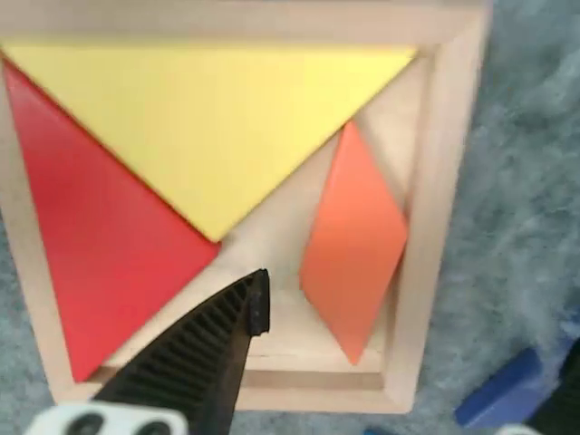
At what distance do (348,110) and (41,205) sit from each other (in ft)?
0.296

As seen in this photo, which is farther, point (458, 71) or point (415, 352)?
point (415, 352)

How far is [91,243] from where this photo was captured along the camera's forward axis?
12.3 cm

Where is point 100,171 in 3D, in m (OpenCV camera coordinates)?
(-0.051, -0.011, 0.114)

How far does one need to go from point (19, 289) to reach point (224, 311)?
0.272ft

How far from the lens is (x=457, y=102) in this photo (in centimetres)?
10.4

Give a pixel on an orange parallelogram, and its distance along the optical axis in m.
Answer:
(352,253), 0.123 m

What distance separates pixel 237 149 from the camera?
0.112 metres

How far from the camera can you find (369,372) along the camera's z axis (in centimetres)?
14.5

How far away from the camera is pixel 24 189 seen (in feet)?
0.382

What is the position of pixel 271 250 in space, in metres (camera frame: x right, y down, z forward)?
(-0.004, 0.012, 0.128)

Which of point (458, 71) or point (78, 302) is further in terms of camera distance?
point (78, 302)

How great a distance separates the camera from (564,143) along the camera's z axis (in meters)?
0.114

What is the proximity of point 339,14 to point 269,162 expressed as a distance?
0.133 ft

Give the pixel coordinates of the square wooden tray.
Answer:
(447,172)

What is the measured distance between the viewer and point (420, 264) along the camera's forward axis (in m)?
0.123

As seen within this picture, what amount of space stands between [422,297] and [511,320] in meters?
0.035

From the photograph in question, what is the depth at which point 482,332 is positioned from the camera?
5.48 inches

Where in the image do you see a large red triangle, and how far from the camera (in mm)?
(101, 246), 123 mm

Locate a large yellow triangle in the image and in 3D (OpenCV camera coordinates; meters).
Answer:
(207, 117), at (-0.020, -0.025, 0.109)
